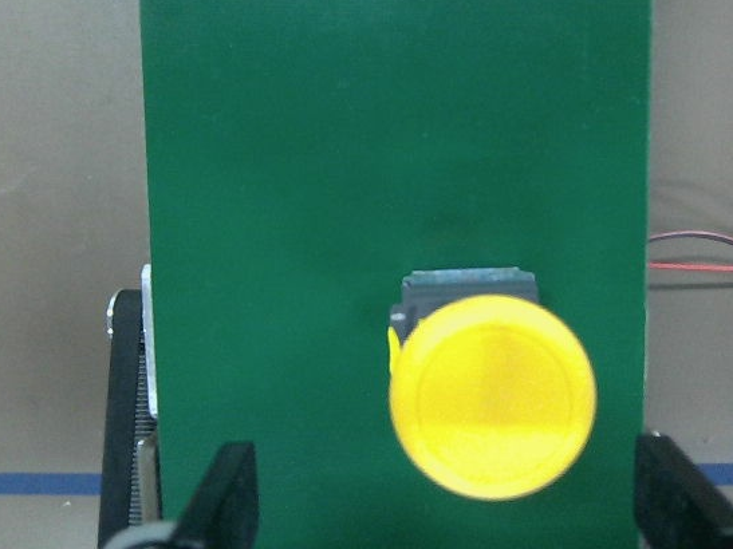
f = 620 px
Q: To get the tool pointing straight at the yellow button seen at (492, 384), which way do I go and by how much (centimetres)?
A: Approximately 0.9 cm right and 2.6 cm up.
